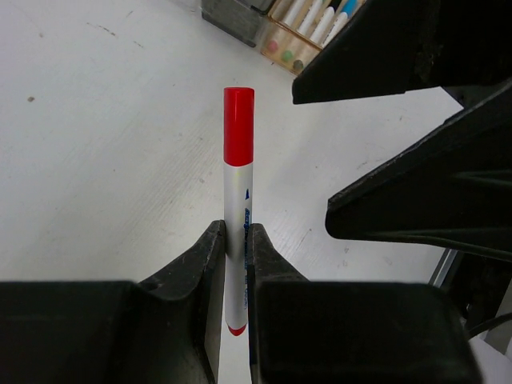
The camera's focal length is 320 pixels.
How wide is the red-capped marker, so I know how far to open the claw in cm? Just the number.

1.2

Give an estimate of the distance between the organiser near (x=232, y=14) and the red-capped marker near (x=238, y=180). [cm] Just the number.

27.6

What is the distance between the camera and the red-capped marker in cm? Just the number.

13.3

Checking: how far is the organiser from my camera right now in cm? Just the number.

33.5

